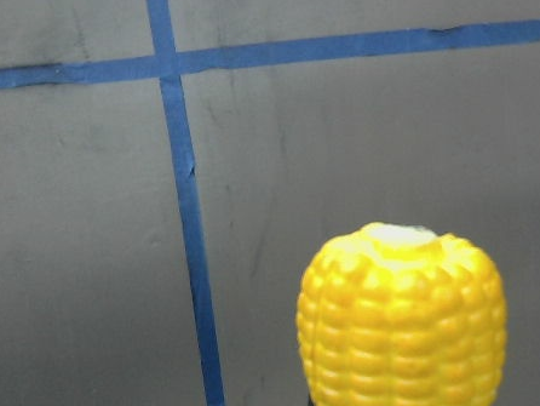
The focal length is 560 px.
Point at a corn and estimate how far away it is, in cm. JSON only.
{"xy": [402, 307], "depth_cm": 11.3}
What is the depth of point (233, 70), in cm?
26.0
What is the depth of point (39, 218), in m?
0.28
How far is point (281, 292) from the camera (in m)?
0.28
